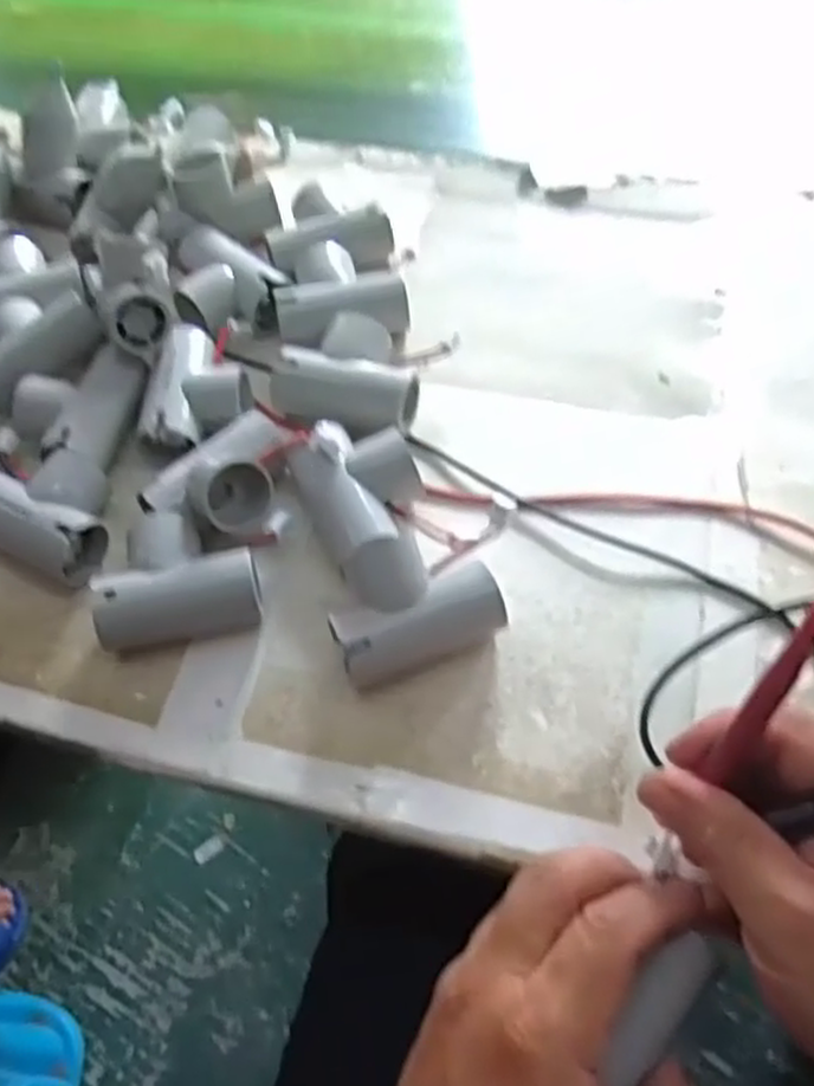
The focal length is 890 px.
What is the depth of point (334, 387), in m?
0.45
